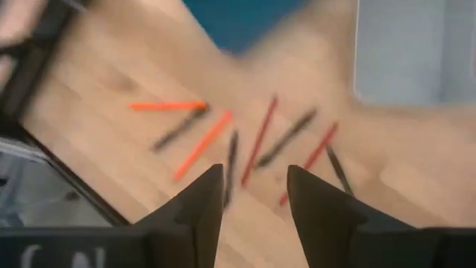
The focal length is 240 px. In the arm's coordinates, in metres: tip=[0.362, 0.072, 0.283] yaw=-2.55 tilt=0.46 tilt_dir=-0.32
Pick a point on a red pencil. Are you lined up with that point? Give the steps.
Red pencil: pixel (316, 152)
Spot straight below the gripper: (298, 145)
Offset right in the image ~ 0.028 m
Offset up in the image ~ -0.013 m
Image right, in the arm's axes = (cos(yaw), sin(yaw)) = (cos(-2.55), sin(-2.55)) = (-0.830, -0.558)
Image up, in the arm's axes = (-sin(yaw), cos(yaw)) = (0.558, -0.830)
Move = offset right * image right + offset up * image up = 0.028 * (-0.830, -0.558) + (-0.013) * (0.558, -0.830) = (-0.030, -0.005) m
Goal = tip + move = (0.362, 0.072) + (-0.030, -0.005) = (0.332, 0.067) m
Length of the move = sqrt((-0.030)**2 + (-0.005)**2) = 0.030 m
Lined up (within 0.02 m)? 0.030 >= 0.02, so no
